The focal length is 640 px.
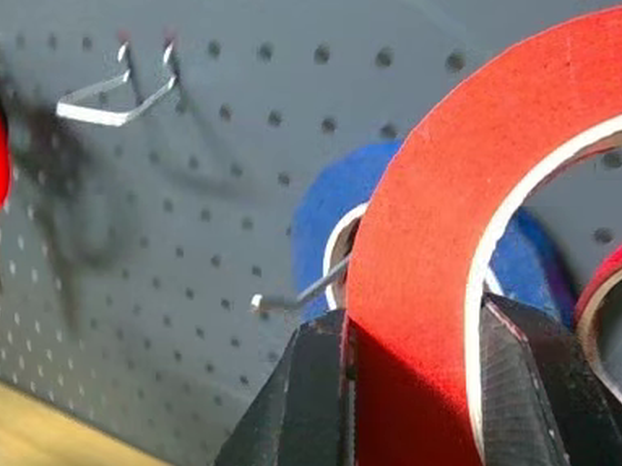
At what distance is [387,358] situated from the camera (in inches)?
3.59

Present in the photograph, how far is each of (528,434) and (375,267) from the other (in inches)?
1.42

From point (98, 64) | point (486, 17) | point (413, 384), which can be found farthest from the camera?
point (98, 64)

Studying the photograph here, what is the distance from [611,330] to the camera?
203mm

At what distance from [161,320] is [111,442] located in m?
0.165

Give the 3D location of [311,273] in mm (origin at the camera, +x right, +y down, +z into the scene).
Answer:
(0, 17, 263)

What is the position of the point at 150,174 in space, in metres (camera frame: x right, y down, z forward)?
(-0.075, -0.027, 0.310)

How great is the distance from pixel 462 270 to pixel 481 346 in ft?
0.038

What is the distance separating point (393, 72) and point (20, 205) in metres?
0.265

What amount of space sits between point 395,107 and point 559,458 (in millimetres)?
176

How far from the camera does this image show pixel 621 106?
94mm

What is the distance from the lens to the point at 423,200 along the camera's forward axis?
0.097 meters

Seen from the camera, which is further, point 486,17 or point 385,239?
point 486,17

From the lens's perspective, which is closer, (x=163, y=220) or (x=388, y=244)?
(x=388, y=244)

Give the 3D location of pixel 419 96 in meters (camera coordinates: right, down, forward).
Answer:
(0.037, -0.046, 0.219)

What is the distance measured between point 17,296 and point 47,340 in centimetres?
3.7

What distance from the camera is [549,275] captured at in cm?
19.6

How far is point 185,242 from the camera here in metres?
0.317

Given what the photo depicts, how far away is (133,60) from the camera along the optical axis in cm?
28.6

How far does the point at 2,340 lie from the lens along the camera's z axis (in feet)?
1.672

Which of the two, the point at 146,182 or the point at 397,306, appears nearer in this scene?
the point at 397,306

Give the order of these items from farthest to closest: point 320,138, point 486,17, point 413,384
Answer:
point 320,138 > point 486,17 > point 413,384

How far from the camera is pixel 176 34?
0.880ft
